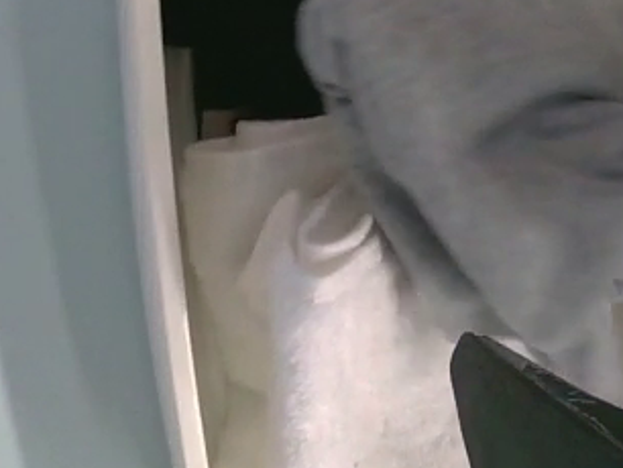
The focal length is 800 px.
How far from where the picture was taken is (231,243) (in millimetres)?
276

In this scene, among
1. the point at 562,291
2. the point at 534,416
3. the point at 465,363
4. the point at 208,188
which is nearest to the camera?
the point at 534,416

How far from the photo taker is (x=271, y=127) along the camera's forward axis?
11.12 inches

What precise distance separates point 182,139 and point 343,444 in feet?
0.44

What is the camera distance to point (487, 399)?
0.429ft

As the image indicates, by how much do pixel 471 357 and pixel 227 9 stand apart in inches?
7.30

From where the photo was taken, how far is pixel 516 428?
119 millimetres

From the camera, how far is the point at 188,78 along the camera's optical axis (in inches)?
12.30

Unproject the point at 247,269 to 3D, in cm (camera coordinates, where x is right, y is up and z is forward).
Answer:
(-2.2, -1.2, 26.9)

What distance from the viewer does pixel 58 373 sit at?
0.30 metres

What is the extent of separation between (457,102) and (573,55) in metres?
0.05

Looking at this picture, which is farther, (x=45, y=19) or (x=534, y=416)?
(x=45, y=19)

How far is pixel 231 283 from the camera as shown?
0.28 meters

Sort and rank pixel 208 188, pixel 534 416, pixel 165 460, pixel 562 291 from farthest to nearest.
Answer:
pixel 165 460 > pixel 208 188 > pixel 562 291 > pixel 534 416

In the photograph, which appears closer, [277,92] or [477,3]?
[477,3]

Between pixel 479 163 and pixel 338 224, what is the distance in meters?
0.05

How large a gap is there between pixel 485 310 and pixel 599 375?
0.14 m

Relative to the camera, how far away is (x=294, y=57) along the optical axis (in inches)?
11.87

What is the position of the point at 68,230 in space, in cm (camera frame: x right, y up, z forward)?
(-9.5, 0.1, 30.4)

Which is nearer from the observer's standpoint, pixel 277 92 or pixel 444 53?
pixel 444 53

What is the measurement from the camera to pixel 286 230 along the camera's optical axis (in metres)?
0.26

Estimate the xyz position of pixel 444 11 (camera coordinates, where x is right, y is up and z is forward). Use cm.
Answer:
(4.1, 6.9, 25.3)

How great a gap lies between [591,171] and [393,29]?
0.243ft
